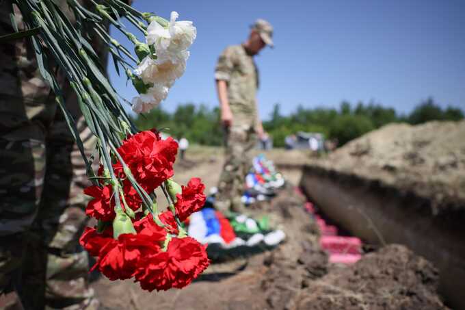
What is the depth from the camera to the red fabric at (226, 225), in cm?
261.5
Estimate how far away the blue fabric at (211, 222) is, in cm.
264.1
